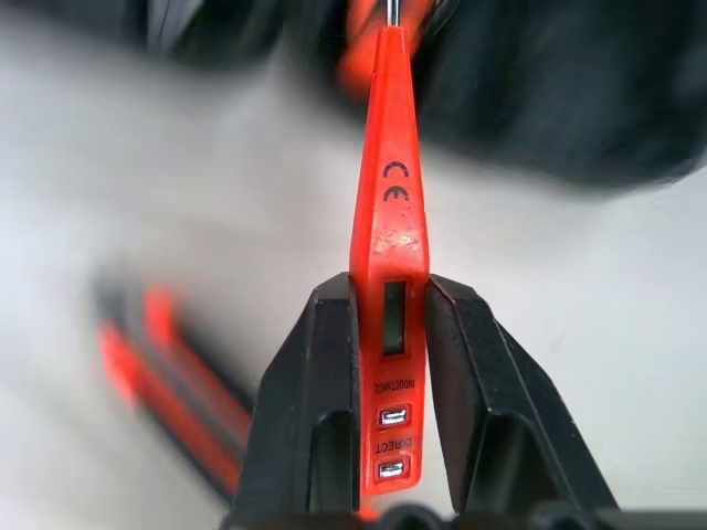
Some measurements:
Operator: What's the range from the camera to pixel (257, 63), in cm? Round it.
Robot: About 14 centimetres
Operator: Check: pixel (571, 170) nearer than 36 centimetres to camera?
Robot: Yes
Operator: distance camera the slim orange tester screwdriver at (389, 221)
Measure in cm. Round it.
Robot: About 9 centimetres
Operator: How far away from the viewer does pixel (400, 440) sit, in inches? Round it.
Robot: About 4 inches
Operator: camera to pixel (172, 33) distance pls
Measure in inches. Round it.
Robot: About 5 inches
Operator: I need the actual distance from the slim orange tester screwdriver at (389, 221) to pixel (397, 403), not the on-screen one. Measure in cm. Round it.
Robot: About 4 centimetres
